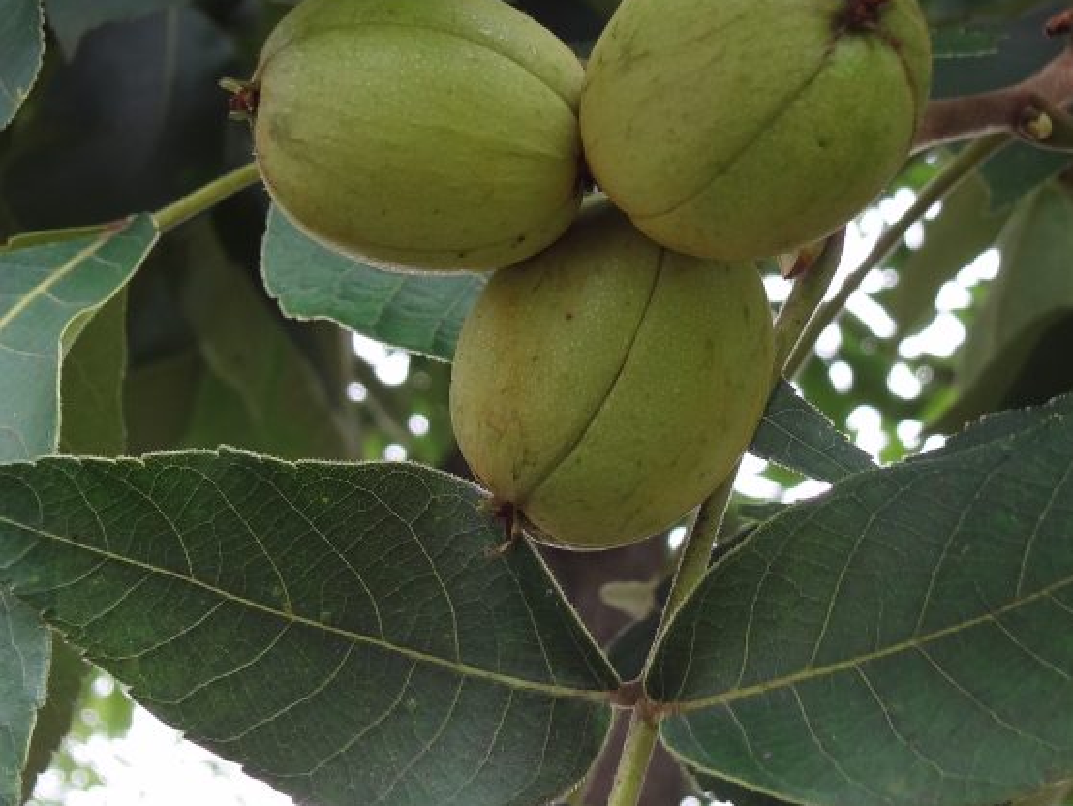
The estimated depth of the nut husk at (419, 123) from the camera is 0.319m.
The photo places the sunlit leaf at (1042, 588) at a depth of 0.299m.
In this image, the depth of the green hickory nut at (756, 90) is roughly 0.311m.
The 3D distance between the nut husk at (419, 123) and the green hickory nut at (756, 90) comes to 0.039m.
